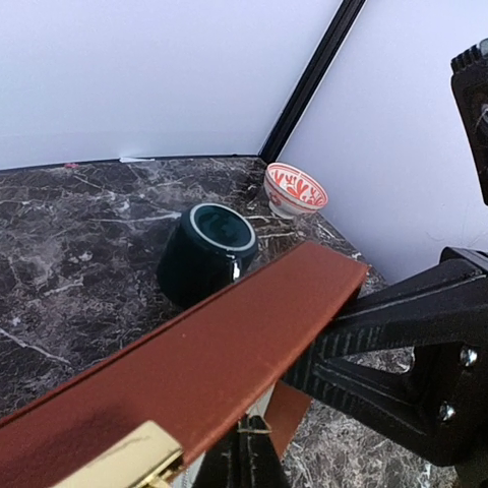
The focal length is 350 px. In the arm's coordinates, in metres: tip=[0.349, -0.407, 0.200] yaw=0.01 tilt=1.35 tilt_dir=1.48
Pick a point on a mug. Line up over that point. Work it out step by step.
Mug: pixel (212, 246)
Going straight down, the gripper lands at: (240, 430)
Error right in the picture ~ 0.018 m, after correcting for the viewing angle (in raw pixels, the point is left of the landing spot)
Error up in the picture ~ 0.208 m
Picture right, in the arm's axes = (cos(yaw), sin(yaw)) = (cos(0.01), sin(0.01)) = (1.000, 0.010)
Picture up, in the arm's axes = (-sin(yaw), cos(yaw)) = (-0.010, 1.000)
Move = error right * picture right + error up * picture up = 0.018 * (1.000, 0.010) + 0.208 * (-0.010, 1.000) = (0.016, 0.208) m
New position = tip + move = (0.349, -0.407) + (0.016, 0.208) = (0.365, -0.199) m
Length of the move = sqrt(0.016**2 + 0.208**2) = 0.209 m
Lined up already (within 0.02 m)? 0.209 >= 0.02, so no
